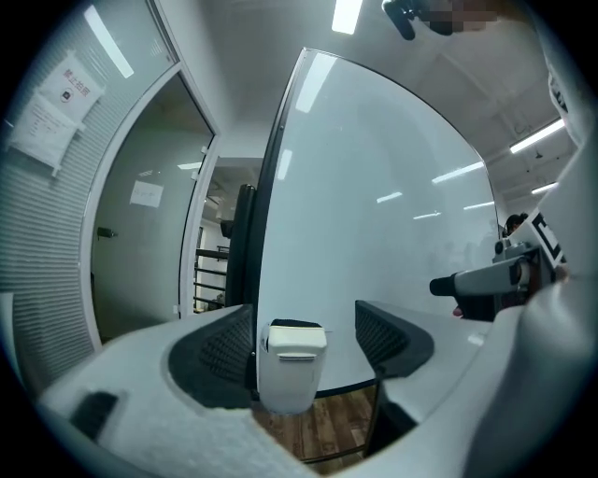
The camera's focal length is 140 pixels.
[request] I'm wondering how far the surface at <208, 172> is from the box located at <291, 369>. (in centimeters)
[reply] They're about 181.0 centimeters apart.
[request] Camera-to-box located at <291, 369> range (centimeters)?
[reply] Approximately 10.0 centimeters.
[request] camera to the surface at <305, 140> longer than camera to the surface at <284, 299>? Answer yes or no.
[reply] yes
[request] In this image, which is closer: the surface at <208, 172> or the surface at <281, 211>?
[reply] The surface at <281, 211> is closer.
